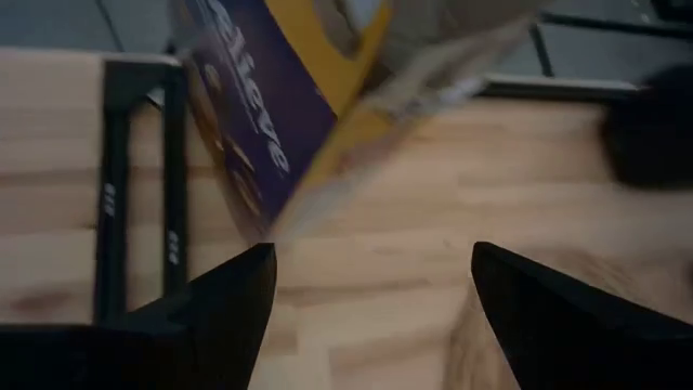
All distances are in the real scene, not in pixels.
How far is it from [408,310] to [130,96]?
0.367m

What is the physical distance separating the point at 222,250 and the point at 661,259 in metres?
0.609

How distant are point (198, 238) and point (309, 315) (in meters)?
0.136

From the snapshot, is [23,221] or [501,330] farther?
[23,221]

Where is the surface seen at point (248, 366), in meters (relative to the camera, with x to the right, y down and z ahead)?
(-0.024, 0.041, 0.085)

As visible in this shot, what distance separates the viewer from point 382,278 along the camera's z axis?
1.279 ft

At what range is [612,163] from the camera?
21.26 inches

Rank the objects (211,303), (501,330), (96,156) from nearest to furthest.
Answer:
(211,303) < (501,330) < (96,156)

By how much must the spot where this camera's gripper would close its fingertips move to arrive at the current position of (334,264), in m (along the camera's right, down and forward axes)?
(-0.026, 0.053, 0.270)

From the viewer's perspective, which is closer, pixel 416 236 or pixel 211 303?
pixel 211 303

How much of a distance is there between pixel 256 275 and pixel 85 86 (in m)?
0.383

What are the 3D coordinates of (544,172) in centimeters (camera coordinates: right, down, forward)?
(27.9, -3.6, 49.8)

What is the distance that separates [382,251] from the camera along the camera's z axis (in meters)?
0.399

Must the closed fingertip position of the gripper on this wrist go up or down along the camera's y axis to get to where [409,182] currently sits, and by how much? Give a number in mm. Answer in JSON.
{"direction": "up", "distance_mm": 38}

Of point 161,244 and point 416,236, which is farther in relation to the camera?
point 416,236

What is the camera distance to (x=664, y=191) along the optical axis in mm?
555

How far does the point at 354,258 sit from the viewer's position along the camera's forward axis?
0.388 m

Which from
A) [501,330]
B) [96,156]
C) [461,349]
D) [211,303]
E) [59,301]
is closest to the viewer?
[211,303]

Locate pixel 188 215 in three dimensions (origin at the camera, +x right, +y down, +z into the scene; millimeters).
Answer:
(-161, 17, 352)

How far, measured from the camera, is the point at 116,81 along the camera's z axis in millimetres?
353

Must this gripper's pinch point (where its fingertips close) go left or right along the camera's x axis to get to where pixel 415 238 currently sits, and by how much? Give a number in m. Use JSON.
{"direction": "right", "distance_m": 0.068}

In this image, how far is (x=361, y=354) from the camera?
36.2 cm

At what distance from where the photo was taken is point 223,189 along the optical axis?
0.362 metres

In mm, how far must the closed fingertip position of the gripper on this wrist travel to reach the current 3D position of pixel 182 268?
278

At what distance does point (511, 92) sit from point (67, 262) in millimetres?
569

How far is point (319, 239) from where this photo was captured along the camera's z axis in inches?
15.07

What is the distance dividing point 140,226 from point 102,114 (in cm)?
11.9
